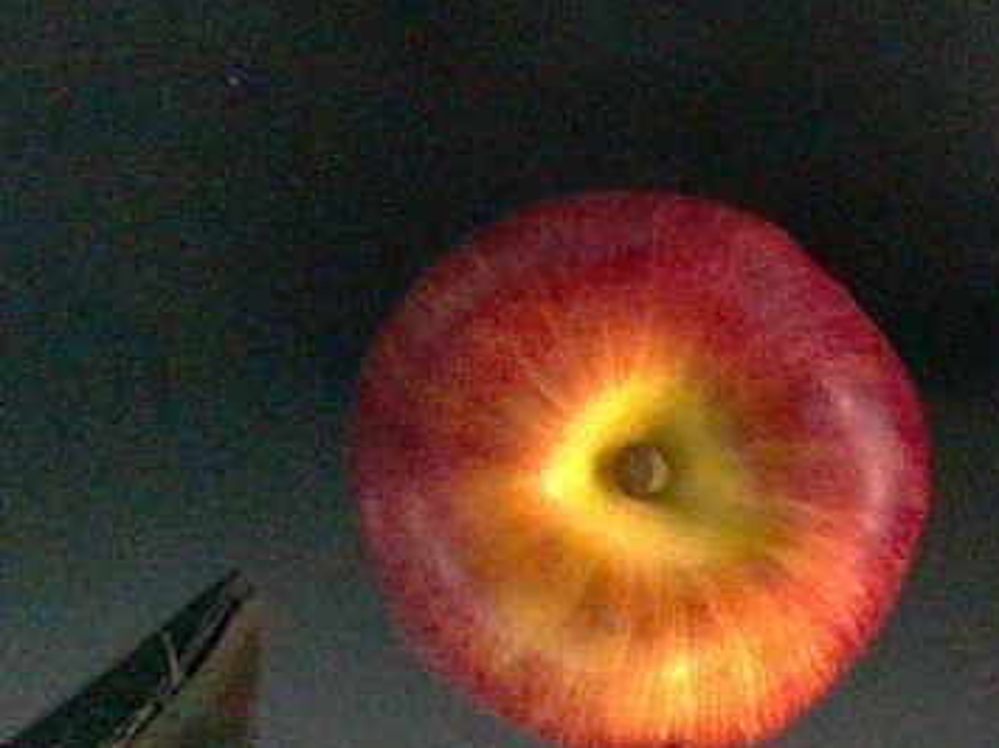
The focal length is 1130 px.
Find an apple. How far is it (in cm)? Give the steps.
Location: (640, 448)
Edges: (423, 276), (843, 672)
Apparent size = sqrt((843 - 423)^2 + (672 - 276)^2) = 577 px
Actual size: about 7.4 cm
Distance from the camera = focal length * actual size / apparent size = 1130 * 7.4 / 577 = 14.5 cm
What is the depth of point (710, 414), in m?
0.137
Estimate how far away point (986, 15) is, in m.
0.213
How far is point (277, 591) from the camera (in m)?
0.195
